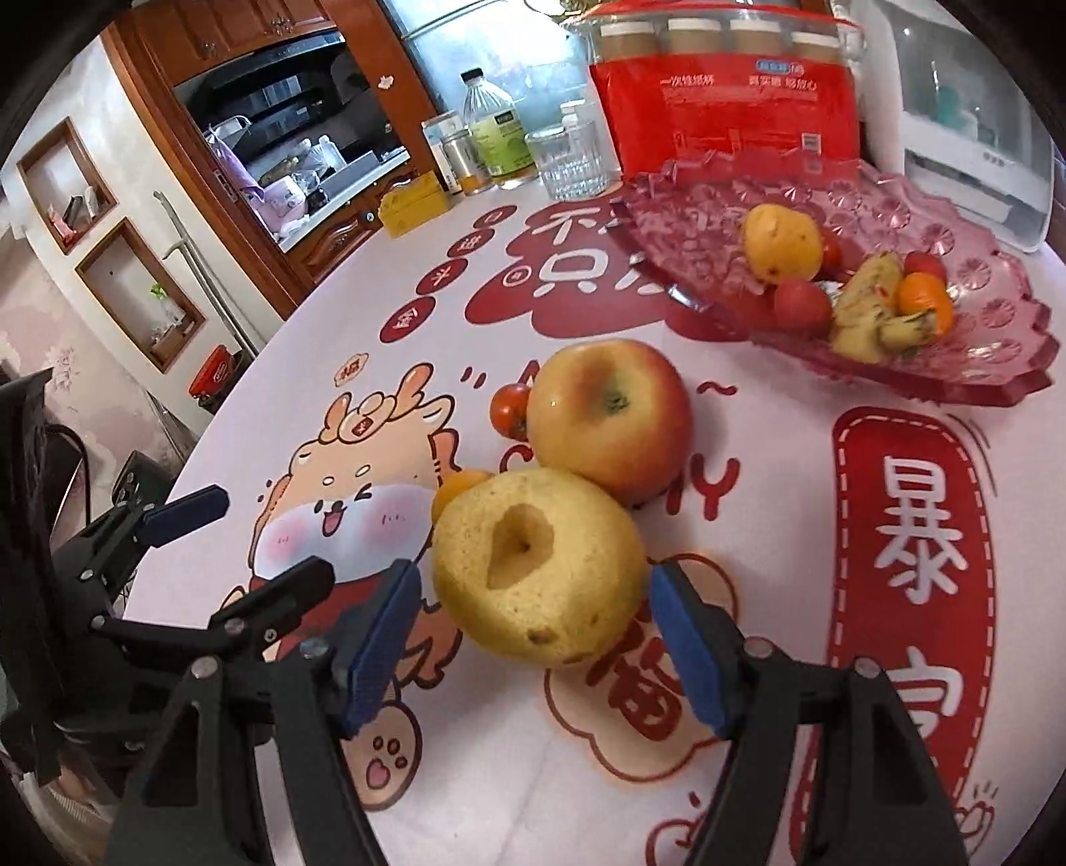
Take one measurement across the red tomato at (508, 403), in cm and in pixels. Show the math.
True size ≈ 2.8 cm
Opposite edges: (507, 437), (510, 384)
Size in pixels = √((510 - 507)² + (437 - 384)²) = 53 px
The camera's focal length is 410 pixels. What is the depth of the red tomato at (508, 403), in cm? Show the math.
Distance from the camera = focal length · true size / size in pixels = 410 · 2.8 / 53 = 21.7 cm
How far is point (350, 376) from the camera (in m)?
0.322
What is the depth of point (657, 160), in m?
0.332
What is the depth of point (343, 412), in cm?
29.3
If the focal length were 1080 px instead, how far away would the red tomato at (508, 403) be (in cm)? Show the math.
Distance from the camera = focal length · true size / size in pixels = 1080 · 2.8 / 53 = 57.1 cm
